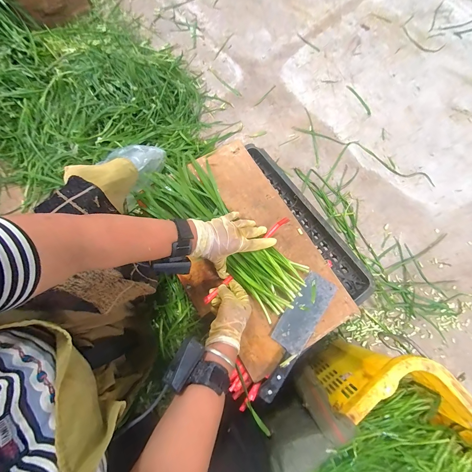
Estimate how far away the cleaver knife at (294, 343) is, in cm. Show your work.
Edge pixels: (323, 278), (258, 395)
True span across the line of sight ≈ 28.7 cm
Span in the image = √((323 - 258)² + (395 - 278)²) = 134 px
Focal length ≈ 230 px
Distance from the camera = focal length · true span / span in the image = 230 · 28.7 / 134 = 49.3 cm
